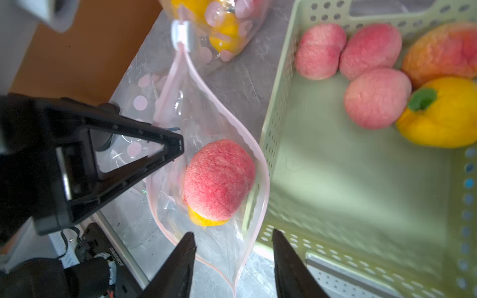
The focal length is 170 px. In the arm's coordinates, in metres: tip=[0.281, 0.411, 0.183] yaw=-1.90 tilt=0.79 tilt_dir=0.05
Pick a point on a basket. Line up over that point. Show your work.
Basket: at (322, 180)
Going straight down, the gripper lands at: (259, 222)
Offset right in the image ≈ 0.070 m
Offset up in the image ≈ 0.041 m
Image right, in the arm's axes = (cos(yaw), sin(yaw)) = (cos(-1.90), sin(-1.90)) = (-0.323, -0.946)
Image up, in the arm's axes = (-sin(yaw), cos(yaw)) = (0.946, -0.323)
Move = offset right · image right + offset up · image up = 0.070 · (-0.323, -0.946) + 0.041 · (0.946, -0.323) = (0.016, -0.079) m
Target = tip + move = (0.281, 0.411) + (0.016, -0.079) = (0.297, 0.332) m
Length of the move = √(0.016² + (-0.079)²) = 0.081 m
Lined up before the move (within 0.02 m)? 0.081 ≥ 0.02, so no
